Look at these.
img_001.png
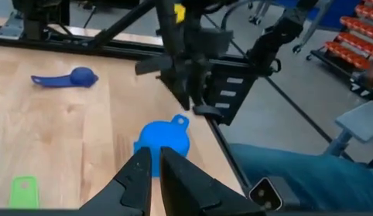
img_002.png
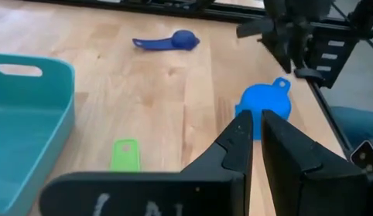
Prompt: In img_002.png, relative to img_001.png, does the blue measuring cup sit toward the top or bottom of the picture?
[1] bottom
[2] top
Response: [2] top

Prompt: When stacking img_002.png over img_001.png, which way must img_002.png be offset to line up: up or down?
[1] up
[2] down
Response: [2] down

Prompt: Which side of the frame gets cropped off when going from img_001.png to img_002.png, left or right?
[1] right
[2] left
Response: [1] right

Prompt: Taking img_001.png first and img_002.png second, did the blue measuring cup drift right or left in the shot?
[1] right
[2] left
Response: [1] right

